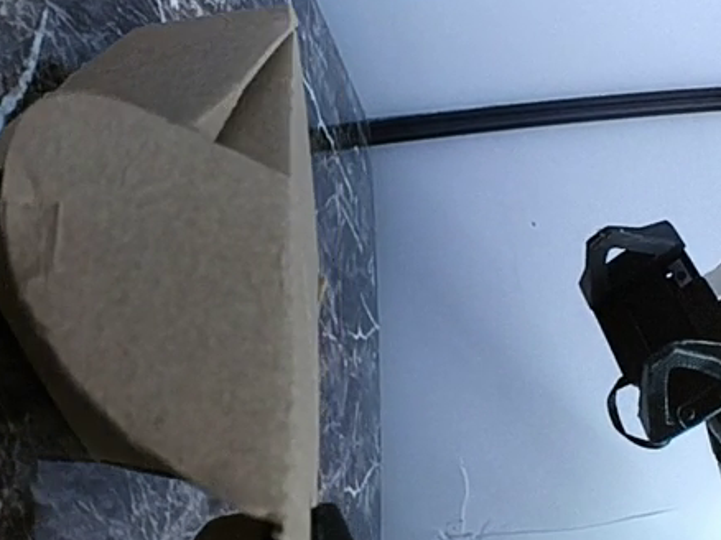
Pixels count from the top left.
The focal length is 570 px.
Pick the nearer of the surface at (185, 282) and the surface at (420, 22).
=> The surface at (185, 282)
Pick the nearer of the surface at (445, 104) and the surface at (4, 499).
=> The surface at (4, 499)
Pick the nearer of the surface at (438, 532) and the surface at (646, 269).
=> The surface at (646, 269)
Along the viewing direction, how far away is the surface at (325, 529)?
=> 8.2 centimetres
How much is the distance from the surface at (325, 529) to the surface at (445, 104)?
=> 81.2 centimetres
